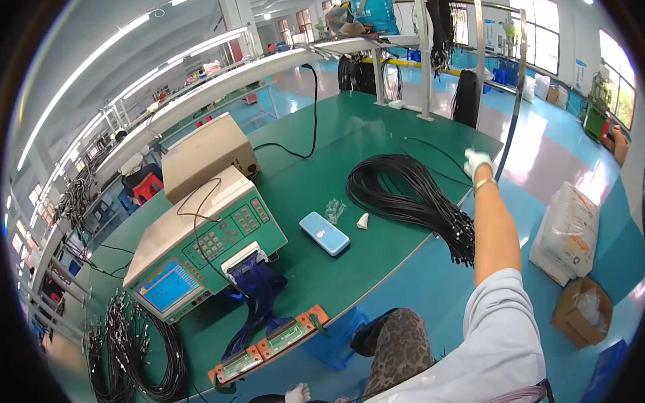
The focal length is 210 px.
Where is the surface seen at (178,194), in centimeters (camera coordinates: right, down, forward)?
(-57.2, -2.9, 70.6)

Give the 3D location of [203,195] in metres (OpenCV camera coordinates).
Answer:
(-0.368, -0.020, 0.585)

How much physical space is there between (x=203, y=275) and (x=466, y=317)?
1.740 ft

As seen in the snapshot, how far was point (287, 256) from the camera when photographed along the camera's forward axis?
0.58 metres

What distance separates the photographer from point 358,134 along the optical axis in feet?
3.29

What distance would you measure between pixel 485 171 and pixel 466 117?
2.901ft

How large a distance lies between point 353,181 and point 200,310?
0.64 metres

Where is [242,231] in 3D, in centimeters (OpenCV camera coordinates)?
(-17.5, 6.4, 44.0)

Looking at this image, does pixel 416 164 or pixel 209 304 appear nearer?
pixel 209 304

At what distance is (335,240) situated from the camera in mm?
552

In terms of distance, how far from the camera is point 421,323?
1.666ft

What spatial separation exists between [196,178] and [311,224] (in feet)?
1.67

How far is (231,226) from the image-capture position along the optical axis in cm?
42.4

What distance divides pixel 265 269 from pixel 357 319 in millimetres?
469

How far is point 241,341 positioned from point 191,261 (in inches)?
8.86

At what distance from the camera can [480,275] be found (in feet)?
0.85

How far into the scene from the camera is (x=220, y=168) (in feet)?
2.59

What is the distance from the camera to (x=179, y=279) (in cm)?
38.8

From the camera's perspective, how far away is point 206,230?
1.294 feet
